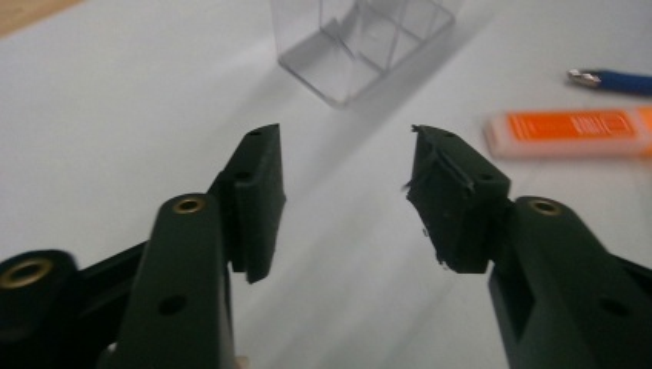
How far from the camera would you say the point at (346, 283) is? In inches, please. That's 6.0 inches.
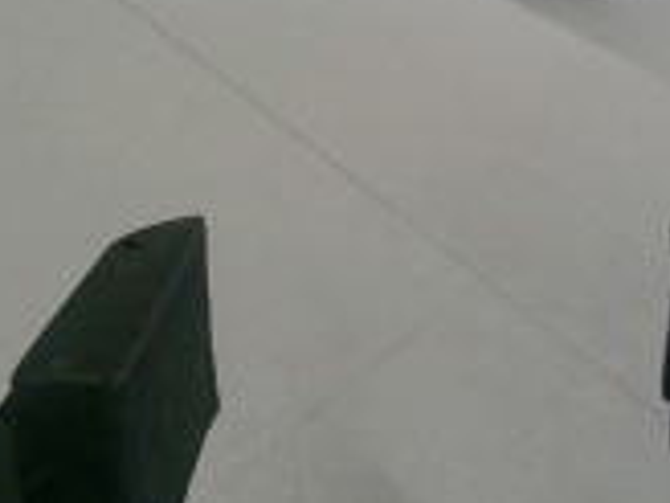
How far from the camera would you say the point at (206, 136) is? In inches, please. That's 8.8 inches.
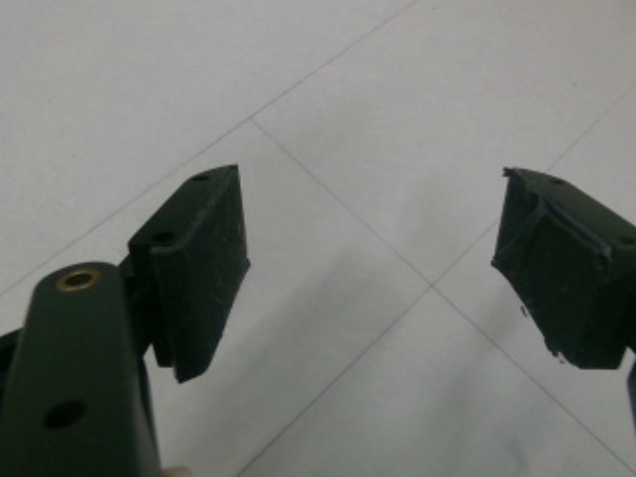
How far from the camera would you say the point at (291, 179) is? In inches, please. That's 6.0 inches.
